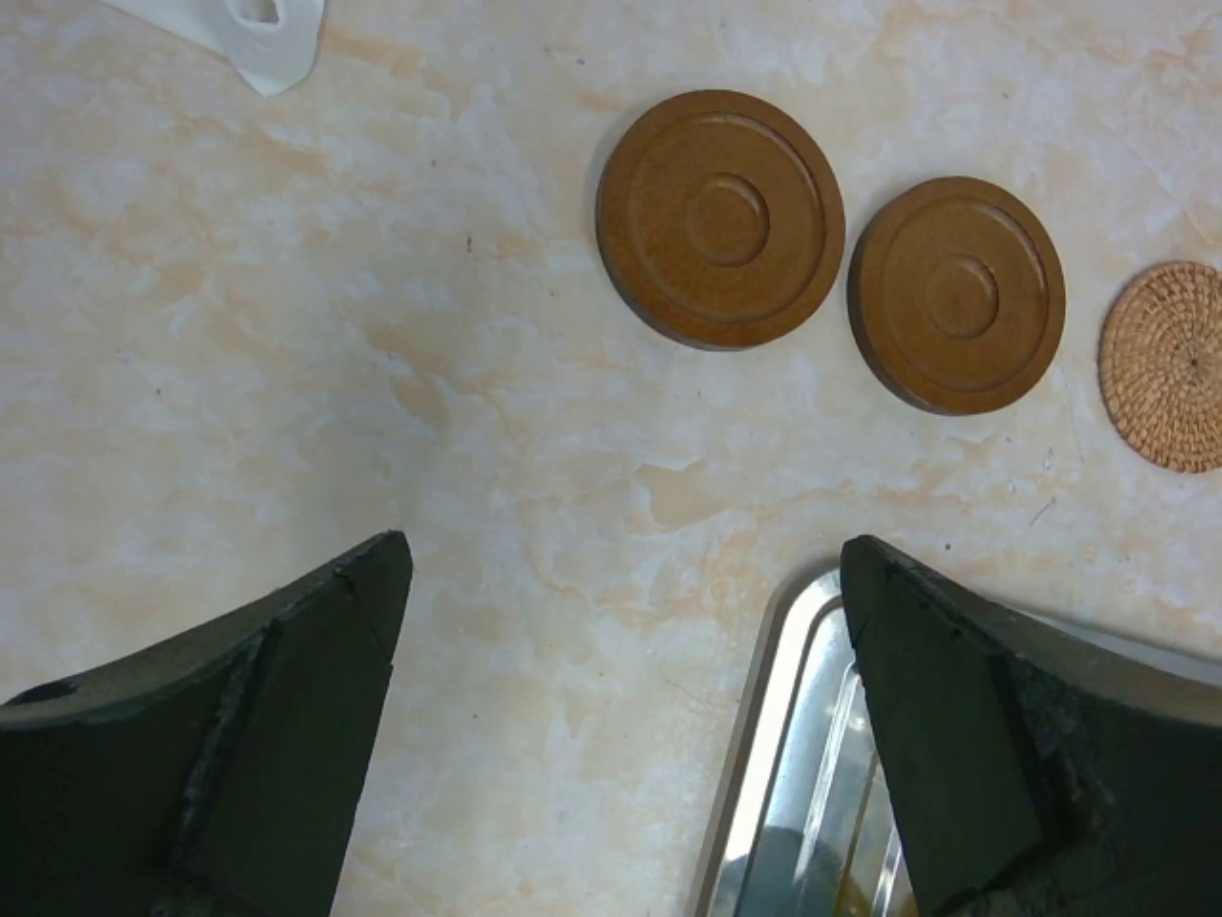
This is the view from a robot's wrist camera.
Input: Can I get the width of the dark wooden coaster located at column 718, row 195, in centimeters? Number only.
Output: 11.0
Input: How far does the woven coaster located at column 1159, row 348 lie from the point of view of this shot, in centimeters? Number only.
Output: 37.1
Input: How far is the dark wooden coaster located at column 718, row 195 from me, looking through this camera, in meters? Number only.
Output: 0.316
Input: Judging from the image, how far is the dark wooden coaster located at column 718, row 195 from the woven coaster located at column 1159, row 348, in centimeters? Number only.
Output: 24.3
